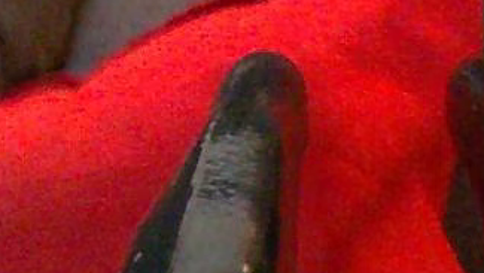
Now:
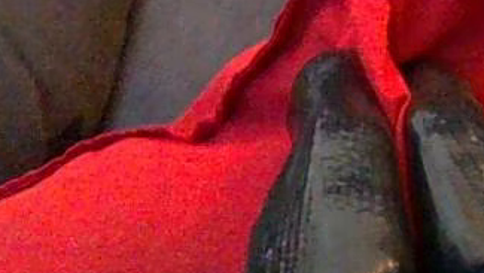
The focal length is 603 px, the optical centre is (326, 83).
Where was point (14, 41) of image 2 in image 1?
out of view
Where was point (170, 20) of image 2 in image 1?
out of view
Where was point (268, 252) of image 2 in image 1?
on the gripper
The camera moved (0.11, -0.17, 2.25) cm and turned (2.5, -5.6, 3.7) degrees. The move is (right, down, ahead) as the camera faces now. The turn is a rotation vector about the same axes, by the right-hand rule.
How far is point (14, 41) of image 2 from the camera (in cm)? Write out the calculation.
Match in image 1: out of view, so can't triangulate
Estimated depth ≈ 21.5 cm
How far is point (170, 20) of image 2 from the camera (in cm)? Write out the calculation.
Match in image 1: out of view, so can't triangulate
Estimated depth ≈ 25.4 cm
